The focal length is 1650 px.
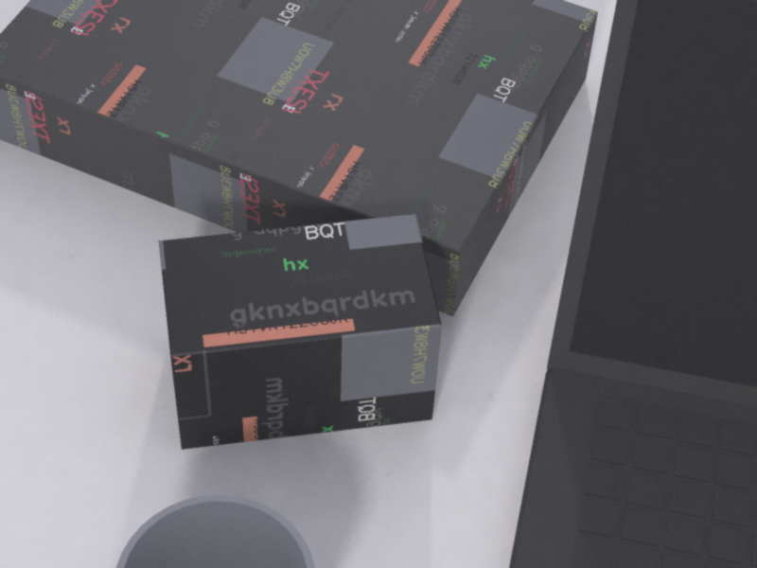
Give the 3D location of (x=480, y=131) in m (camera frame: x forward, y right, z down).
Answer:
(0.819, 0.051, -0.076)

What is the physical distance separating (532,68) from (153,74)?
193 millimetres

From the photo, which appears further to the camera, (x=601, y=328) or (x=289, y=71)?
(x=289, y=71)

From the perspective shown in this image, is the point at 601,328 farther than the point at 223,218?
No

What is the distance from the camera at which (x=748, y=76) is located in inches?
28.34

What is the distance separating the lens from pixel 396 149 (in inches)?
31.90

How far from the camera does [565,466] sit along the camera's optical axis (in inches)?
29.42

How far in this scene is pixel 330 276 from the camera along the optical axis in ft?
2.395

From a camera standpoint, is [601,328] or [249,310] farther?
[601,328]

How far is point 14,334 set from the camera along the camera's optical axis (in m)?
0.798

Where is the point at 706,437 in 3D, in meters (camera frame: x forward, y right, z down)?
(0.758, 0.151, 0.071)

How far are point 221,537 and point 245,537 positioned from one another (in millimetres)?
10

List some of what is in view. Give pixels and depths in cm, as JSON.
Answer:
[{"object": "box", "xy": [300, 330], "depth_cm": 71.1}]

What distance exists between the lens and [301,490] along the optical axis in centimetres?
74.9

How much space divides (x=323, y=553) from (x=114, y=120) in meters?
0.243

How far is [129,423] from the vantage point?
768 mm

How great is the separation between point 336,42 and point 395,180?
99 mm

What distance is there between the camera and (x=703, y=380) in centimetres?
77.1
